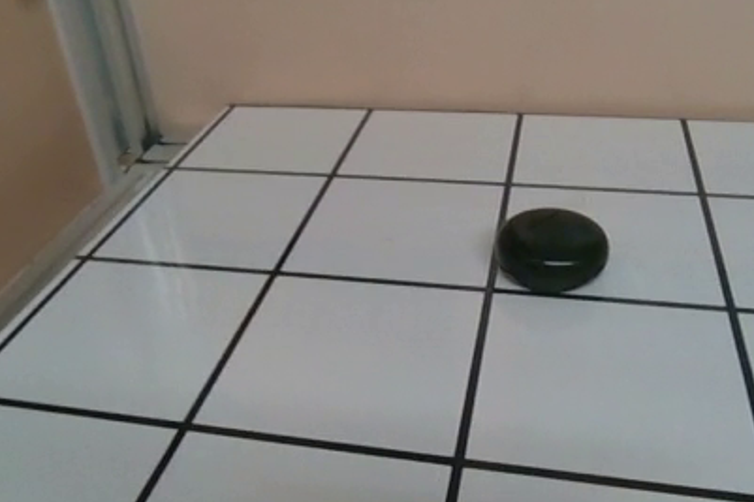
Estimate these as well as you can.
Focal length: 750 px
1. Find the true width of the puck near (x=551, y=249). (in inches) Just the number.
1.9
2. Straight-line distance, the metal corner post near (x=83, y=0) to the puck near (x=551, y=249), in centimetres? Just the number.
35.0
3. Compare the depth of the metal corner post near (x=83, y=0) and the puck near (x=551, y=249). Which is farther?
metal corner post
